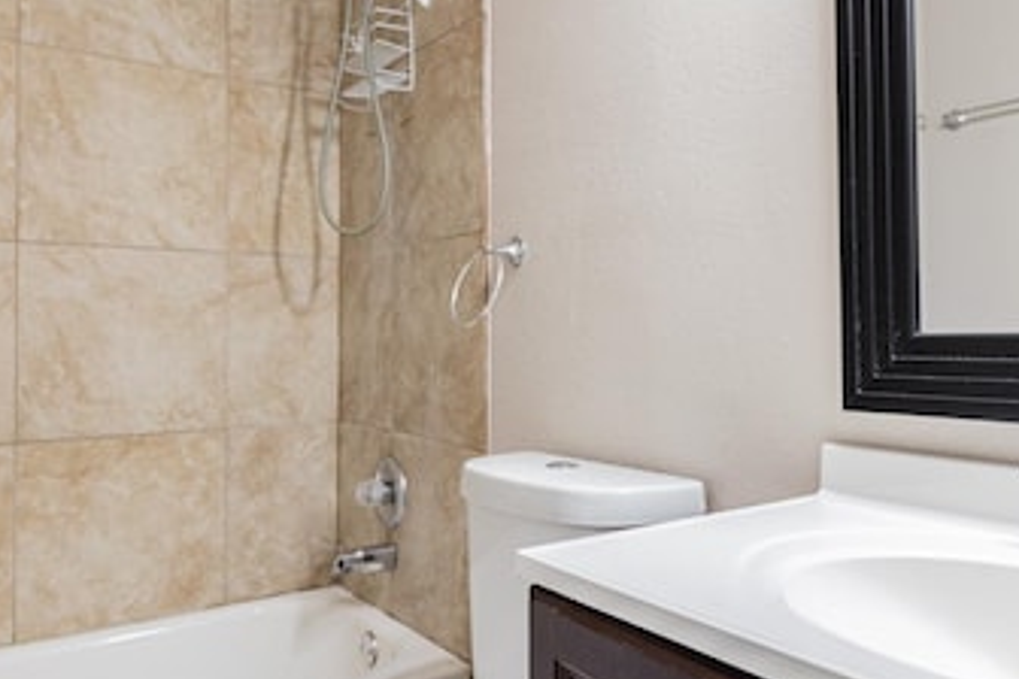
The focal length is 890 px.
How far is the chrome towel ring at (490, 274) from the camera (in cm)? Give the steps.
Edges: (514, 235), (454, 322)
Physical size ≈ 20.4 cm
Apparent size = √((514 − 454)² + (322 − 235)²) = 106 px
Depth = focal length × physical size / apparent size = 890 × 20.4 / 106 = 171.3 cm
